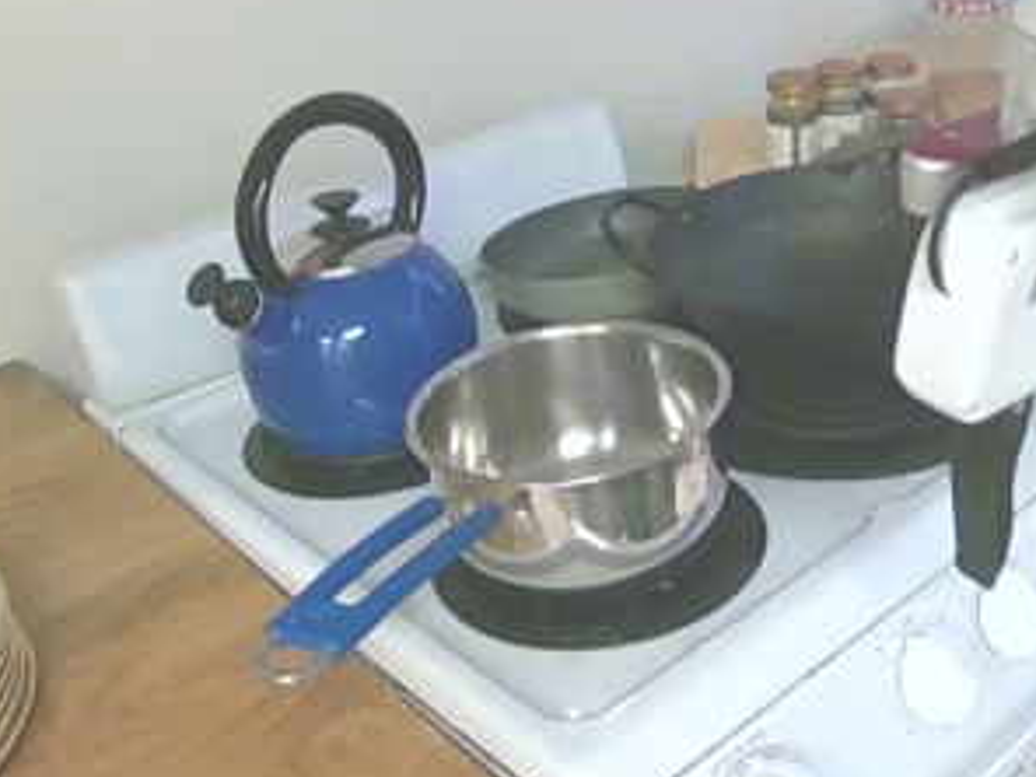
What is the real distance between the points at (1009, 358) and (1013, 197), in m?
0.060
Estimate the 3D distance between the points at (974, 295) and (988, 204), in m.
0.032
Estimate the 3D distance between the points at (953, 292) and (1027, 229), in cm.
3.3
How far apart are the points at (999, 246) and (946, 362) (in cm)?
4.6
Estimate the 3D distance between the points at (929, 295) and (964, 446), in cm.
9.1
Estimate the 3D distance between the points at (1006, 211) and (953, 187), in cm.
2.2
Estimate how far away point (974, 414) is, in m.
0.534
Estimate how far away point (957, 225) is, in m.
0.471
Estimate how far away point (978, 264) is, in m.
0.470
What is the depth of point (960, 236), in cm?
47.4
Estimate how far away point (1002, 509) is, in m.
0.543
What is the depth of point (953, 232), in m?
0.472
